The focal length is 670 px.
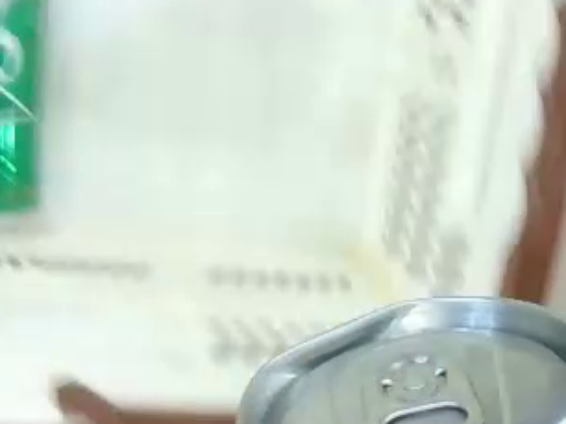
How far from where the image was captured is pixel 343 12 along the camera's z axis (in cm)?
36.9

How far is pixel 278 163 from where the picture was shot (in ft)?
1.27

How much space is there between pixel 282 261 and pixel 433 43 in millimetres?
165

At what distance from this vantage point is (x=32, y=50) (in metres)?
0.34

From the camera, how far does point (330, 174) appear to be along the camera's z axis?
15.41 inches

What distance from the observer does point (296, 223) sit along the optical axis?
0.40 metres

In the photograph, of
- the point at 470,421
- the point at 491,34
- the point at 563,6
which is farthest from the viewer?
the point at 491,34

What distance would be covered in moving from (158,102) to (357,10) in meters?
0.12

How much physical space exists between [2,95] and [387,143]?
0.714ft

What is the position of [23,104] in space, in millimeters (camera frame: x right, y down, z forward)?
(-139, -60, 340)

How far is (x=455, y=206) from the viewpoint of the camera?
9.88 inches

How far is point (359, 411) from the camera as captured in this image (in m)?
0.10

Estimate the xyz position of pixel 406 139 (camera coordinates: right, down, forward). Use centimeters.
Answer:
(5.9, -3.6, 32.4)

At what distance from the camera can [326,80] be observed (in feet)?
1.24

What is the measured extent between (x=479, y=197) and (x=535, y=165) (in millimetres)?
33

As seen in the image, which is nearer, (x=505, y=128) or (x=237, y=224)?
(x=505, y=128)

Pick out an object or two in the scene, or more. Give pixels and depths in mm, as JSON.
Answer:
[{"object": "basket", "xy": [561, 137], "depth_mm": 191}]

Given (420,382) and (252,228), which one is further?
(252,228)
